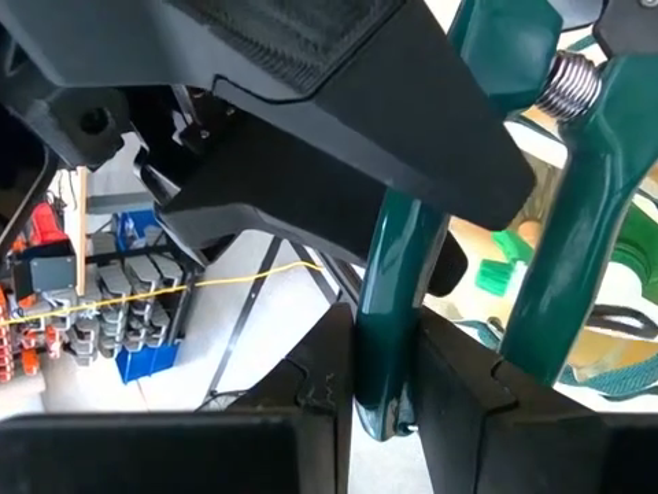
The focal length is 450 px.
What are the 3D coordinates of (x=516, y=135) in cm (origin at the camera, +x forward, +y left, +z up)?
(21.7, -9.3, 5.5)

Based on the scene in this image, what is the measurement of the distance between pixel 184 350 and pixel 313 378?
3700mm

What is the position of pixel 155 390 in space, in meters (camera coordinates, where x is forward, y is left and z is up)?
(4.195, 1.632, -1.351)

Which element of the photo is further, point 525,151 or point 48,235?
point 48,235

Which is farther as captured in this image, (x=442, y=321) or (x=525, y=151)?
(x=525, y=151)

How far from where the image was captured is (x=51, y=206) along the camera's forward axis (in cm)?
229.1

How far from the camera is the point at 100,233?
302.4 cm

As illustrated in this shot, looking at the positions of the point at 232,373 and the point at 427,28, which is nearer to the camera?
the point at 427,28

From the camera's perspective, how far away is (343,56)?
2.46 inches

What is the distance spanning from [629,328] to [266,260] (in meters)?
2.214

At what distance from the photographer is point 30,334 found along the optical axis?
2632 mm

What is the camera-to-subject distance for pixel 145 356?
136.06 inches

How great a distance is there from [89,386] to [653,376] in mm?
4508

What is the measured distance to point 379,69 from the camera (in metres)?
0.064

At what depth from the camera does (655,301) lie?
185mm

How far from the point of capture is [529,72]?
0.255 ft

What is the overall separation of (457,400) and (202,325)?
128.97 inches

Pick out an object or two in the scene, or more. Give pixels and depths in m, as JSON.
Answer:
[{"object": "green-handled pruning shears", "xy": [591, 206], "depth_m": 0.083}, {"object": "spring", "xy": [568, 83], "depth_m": 0.081}]
